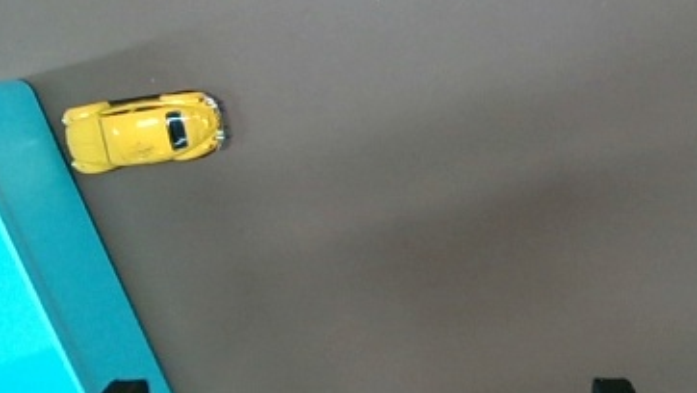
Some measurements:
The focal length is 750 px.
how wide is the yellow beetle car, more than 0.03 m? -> yes
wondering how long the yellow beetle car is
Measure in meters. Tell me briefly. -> Roughly 0.103 m.
